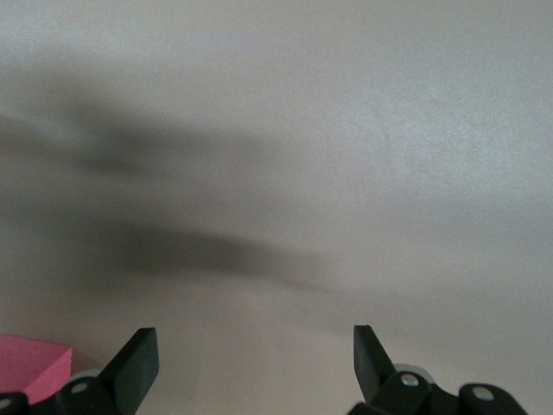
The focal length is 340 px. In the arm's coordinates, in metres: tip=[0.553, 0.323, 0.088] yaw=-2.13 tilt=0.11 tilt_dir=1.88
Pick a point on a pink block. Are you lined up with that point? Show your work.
Pink block: pixel (35, 367)
Spot straight below the gripper: (271, 263)
Gap right in the image ≈ -0.177 m
Gap up in the image ≈ -0.074 m
Image right, in the arm's axes = (cos(yaw), sin(yaw)) = (cos(-2.13), sin(-2.13)) = (-0.531, -0.848)
Image up, in the arm's axes = (-sin(yaw), cos(yaw)) = (0.848, -0.531)
Move = gap right × image right + gap up × image up = -0.177 × (-0.531, -0.848) + (-0.074) × (0.848, -0.531) = (0.031, 0.189) m
Target = tip + move = (0.553, 0.323) + (0.031, 0.189) = (0.584, 0.512) m
Length of the move = √(0.031² + 0.189²) = 0.192 m
Lined up (within 0.02 m)? 0.192 ≥ 0.02, so no
